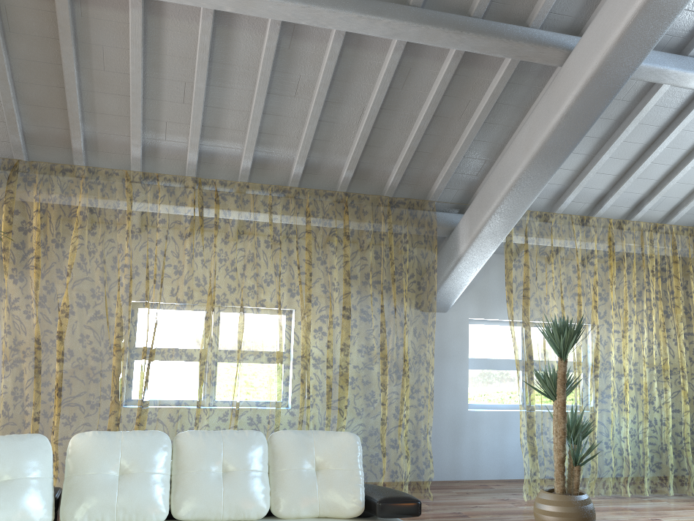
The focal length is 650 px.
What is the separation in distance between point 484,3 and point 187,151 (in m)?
2.48

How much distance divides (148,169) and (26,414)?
241 inches

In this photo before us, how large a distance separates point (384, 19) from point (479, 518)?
3647 mm

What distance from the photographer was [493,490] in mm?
5973

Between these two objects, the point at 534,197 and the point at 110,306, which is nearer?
the point at 534,197

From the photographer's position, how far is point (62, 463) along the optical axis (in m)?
9.94

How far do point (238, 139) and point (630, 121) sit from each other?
3.15 meters

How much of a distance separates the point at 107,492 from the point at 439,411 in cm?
406

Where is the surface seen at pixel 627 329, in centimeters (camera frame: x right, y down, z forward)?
(721, 178, 1677)

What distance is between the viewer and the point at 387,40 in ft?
14.6

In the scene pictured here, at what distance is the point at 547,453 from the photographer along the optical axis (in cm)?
1120

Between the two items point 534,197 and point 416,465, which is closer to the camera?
point 534,197

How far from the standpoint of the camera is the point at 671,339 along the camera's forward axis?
12.7 m

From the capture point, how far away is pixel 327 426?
13.8 m

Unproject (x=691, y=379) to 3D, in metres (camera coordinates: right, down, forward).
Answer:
(6.75, 2.33, 12.77)

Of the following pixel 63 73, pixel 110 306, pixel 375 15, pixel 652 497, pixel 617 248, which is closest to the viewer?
pixel 375 15

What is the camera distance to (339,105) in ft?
16.0

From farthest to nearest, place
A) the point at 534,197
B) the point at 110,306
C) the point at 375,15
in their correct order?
1. the point at 110,306
2. the point at 534,197
3. the point at 375,15

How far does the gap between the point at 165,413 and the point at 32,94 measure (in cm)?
681

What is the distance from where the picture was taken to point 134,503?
296 centimetres

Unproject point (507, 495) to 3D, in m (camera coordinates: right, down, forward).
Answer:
(1.43, 2.09, 5.77)

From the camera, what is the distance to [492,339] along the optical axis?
6.87 metres

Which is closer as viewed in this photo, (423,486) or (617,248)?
(423,486)
